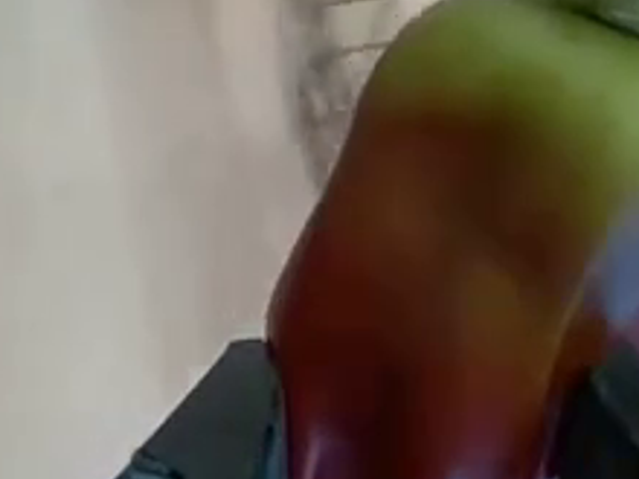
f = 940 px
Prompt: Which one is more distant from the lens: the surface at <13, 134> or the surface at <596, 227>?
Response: The surface at <13, 134>.

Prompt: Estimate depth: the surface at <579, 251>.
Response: 8.7 centimeters.

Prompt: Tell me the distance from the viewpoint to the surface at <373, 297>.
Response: 9.5 centimeters.

